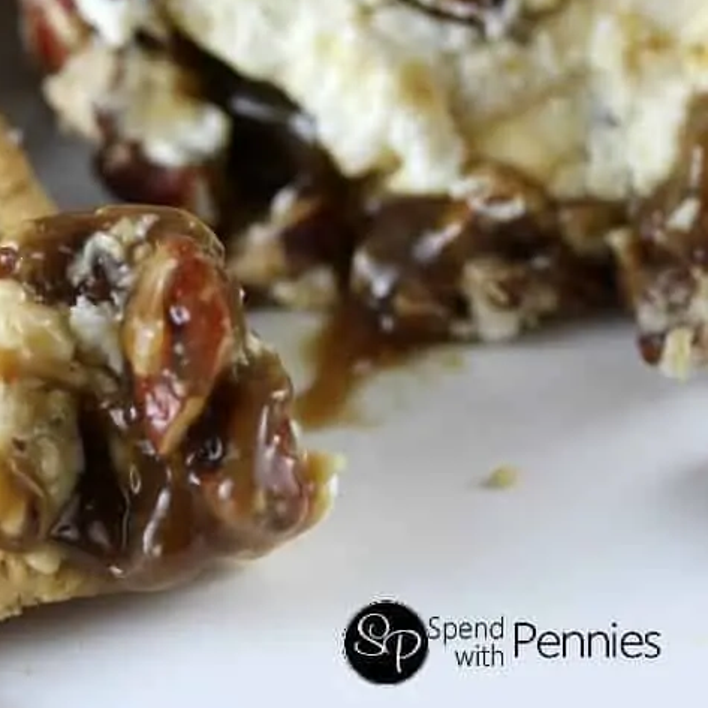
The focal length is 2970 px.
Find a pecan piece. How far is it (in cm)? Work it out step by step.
Position in the image: (180, 336)
Opposite edges: (162, 452), (192, 237)
Size in pixels = √((192 − 162)² + (452 − 237)²) = 217 px
Physical size ≈ 2.3 cm
Distance = focal length × physical size ÷ size in pixels = 2970 × 2.3 ÷ 217 = 31.5 cm
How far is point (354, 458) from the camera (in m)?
0.353
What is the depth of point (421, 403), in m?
0.365
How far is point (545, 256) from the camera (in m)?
0.376
